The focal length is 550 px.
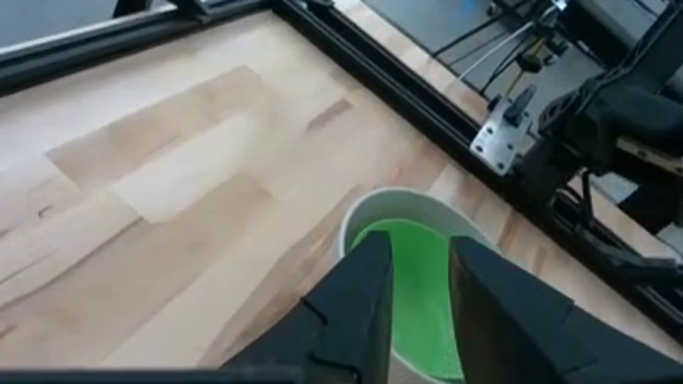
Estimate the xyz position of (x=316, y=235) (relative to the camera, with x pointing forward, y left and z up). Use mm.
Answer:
(440, 19, -34)

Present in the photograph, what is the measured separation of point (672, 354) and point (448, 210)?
0.35 meters

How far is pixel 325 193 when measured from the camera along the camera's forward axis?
0.47m

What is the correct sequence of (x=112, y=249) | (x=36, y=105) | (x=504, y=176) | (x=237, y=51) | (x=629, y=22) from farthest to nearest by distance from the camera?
(x=629, y=22)
(x=504, y=176)
(x=237, y=51)
(x=36, y=105)
(x=112, y=249)

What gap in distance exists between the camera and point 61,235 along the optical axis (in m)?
0.34

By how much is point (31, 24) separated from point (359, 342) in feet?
6.19

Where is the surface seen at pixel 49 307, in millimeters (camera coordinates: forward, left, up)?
(310, 159, -62)

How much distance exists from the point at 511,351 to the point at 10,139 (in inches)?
15.00

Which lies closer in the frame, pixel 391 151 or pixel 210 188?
pixel 210 188

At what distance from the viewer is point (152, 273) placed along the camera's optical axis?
0.35m

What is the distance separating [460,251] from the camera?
9.7cm

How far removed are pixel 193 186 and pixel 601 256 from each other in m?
0.44

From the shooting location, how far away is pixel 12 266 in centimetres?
31.5

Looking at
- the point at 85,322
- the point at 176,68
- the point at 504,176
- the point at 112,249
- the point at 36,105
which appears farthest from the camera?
the point at 504,176

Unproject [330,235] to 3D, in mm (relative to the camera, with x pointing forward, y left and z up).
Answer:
(448, 8, -35)

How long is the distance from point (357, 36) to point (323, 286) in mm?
603

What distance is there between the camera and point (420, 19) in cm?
310.6

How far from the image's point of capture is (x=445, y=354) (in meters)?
0.40

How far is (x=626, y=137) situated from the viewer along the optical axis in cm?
28.8

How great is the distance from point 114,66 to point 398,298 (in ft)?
0.97

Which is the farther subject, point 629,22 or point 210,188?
point 629,22

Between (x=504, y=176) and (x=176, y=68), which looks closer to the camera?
(x=176, y=68)

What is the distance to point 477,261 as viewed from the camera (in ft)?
0.30
